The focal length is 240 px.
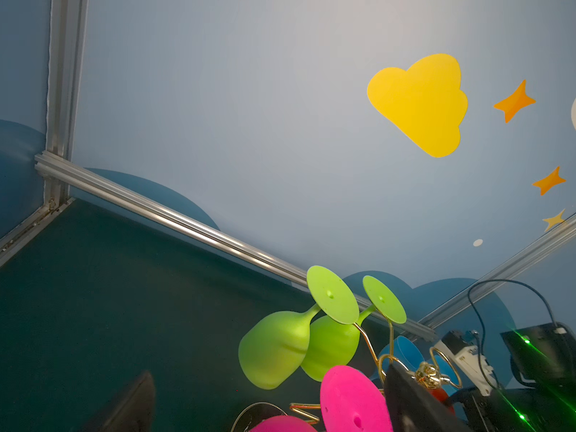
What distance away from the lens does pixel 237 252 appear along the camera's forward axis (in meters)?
0.608

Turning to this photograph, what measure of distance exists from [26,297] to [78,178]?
22.7 cm

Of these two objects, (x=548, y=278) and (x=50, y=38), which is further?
(x=548, y=278)

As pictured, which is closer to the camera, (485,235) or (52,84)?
(52,84)

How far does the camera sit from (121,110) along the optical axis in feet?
1.502

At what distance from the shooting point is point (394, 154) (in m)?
0.578

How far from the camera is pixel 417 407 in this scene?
2.64 inches

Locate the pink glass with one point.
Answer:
(349, 400)

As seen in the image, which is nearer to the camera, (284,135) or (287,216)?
(284,135)

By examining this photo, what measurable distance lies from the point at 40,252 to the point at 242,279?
41.8 centimetres

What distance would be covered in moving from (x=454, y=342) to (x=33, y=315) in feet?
2.223

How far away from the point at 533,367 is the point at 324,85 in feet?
1.640

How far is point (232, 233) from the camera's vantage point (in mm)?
636

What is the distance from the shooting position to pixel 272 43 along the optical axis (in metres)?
0.441

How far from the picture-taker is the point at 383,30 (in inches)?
17.92

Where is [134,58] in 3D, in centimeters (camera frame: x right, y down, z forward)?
(-26.6, -25.1, 42.3)

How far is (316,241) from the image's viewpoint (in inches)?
27.02

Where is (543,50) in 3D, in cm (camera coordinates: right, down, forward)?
(44.9, -27.0, 50.6)
